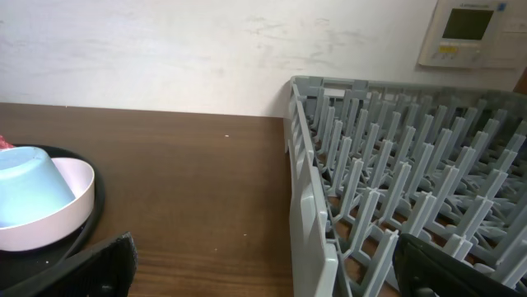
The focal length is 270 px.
the light-blue cup distance from fingertips: 28.2cm.
end effector to the white bowl located at (28, 236) axial: 12.7cm.
left or right the white bowl located at (28, 236): Left.
